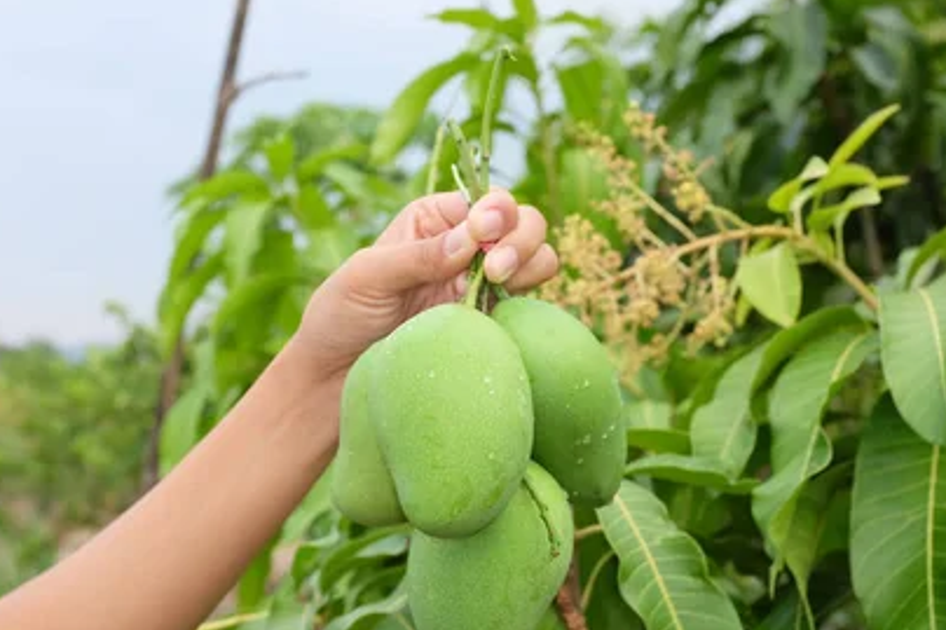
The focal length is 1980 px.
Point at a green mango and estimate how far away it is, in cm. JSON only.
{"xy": [453, 418], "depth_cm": 87.5}
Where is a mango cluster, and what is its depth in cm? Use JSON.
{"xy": [481, 467], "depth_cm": 86.8}
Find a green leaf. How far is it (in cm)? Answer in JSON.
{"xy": [919, 584], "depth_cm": 114.2}
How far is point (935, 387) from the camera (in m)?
1.159
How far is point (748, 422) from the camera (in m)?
1.288
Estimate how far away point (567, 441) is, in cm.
94.3
